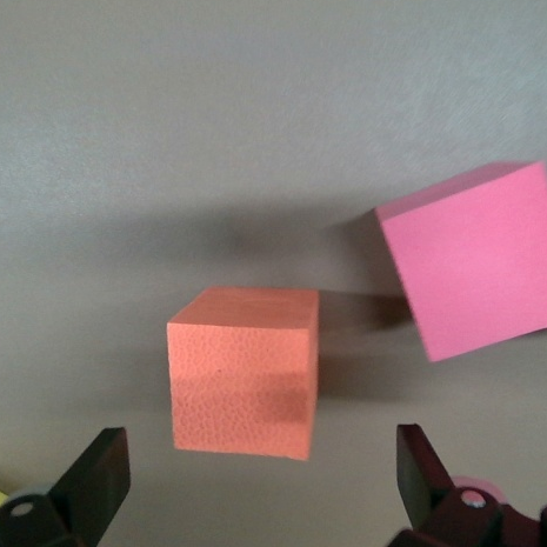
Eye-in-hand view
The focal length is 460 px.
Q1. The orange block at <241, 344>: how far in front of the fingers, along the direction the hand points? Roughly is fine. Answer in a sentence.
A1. The remaining forward travel before the fingers are even with the orange block at <241, 344> is 2 cm.

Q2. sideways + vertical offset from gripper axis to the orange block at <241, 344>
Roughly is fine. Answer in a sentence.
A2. The gripper should go 1 cm to the left and 3 cm up.

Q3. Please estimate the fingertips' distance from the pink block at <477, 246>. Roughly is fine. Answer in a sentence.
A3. Right now, the pink block at <477, 246> is 10 cm from the gripper tips.

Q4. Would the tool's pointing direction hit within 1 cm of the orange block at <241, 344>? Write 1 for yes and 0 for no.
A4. 0

